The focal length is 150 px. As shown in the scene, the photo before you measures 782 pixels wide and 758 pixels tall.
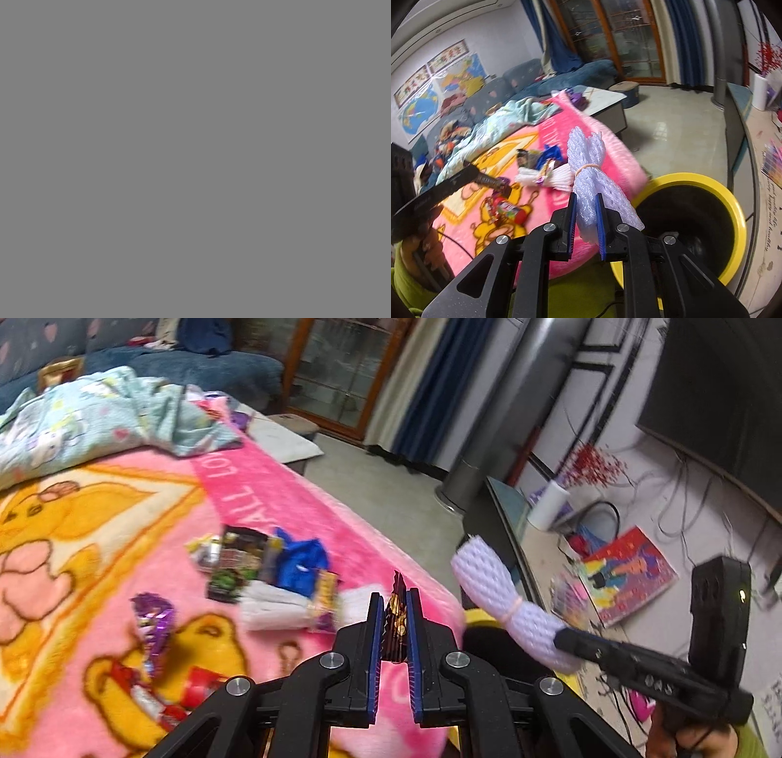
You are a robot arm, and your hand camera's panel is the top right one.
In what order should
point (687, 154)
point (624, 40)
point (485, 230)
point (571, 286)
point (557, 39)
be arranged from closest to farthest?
1. point (571, 286)
2. point (485, 230)
3. point (687, 154)
4. point (624, 40)
5. point (557, 39)

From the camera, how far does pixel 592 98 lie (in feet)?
3.257

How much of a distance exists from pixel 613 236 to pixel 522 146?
1.606 feet

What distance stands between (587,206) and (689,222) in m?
0.355

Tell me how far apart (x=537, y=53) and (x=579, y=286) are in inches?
142.96

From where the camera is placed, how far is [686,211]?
0.301 m

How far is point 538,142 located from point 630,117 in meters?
1.211

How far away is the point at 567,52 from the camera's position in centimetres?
220.6

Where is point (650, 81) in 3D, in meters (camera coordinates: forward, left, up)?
(1.937, -0.961, 1.159)

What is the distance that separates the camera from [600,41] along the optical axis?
78.92 inches

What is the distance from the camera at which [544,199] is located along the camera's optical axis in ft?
0.960

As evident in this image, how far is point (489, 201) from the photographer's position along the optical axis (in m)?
0.317

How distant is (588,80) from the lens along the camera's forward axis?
1725 mm

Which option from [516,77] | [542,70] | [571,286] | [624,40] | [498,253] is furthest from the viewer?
[542,70]

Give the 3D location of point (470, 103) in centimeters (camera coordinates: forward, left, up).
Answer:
(192.4, 197.3, 94.5)

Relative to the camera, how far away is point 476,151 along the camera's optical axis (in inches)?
23.31

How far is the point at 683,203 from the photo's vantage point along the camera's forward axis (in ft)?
0.970

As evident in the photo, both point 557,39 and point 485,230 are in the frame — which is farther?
point 557,39

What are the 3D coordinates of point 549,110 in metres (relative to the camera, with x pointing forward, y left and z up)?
(0.616, 0.154, 0.206)

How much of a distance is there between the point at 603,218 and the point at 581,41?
9.818 ft

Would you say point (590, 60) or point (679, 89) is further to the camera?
point (590, 60)

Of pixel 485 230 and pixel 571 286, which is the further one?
pixel 485 230

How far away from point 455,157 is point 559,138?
604 millimetres
